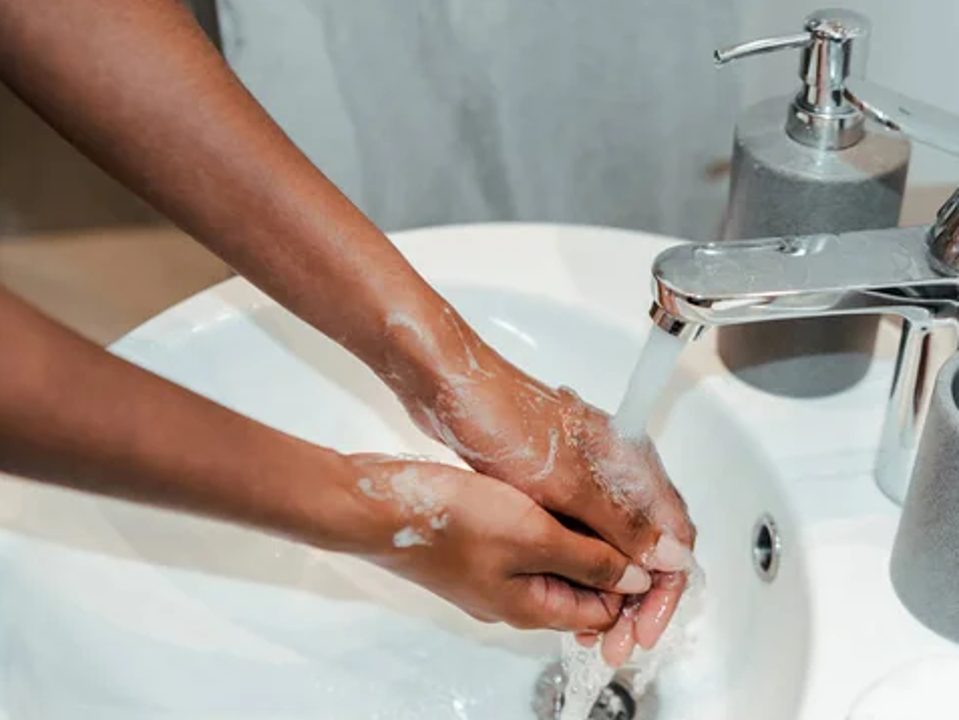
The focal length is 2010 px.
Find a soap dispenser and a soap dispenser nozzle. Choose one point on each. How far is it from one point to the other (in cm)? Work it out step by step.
Soap dispenser: at (809, 196), depth ≈ 78.9 cm
Soap dispenser nozzle: at (821, 75), depth ≈ 76.8 cm
Offset in the image plane ≈ 4.4 cm
Depth offset = 78.9 - 76.8 = 2.1 cm
Straight-line distance = sqrt(offset in the image plane^2 + depth offset^2) = sqrt(4.4^2 + 2.1^2) = 4.9 cm
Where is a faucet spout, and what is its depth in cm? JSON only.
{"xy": [845, 292], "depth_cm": 73.1}
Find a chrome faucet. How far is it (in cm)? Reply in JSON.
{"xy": [893, 264], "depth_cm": 73.5}
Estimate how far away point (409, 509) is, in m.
0.724
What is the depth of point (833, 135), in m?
0.788
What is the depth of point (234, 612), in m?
0.855
